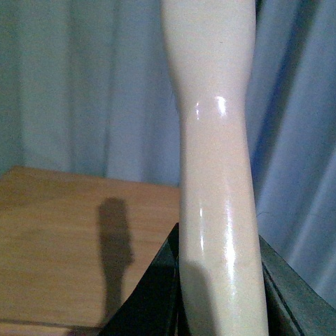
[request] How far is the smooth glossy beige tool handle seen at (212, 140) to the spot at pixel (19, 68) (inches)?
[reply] 25.5 inches
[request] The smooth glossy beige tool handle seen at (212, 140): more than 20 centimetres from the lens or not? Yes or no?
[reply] no
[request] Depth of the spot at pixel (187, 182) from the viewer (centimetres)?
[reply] 8.3 centimetres
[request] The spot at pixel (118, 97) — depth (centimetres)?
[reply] 64.5 centimetres
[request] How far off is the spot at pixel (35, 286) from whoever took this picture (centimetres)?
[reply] 39.1 centimetres
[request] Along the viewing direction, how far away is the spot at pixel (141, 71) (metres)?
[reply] 0.612 metres
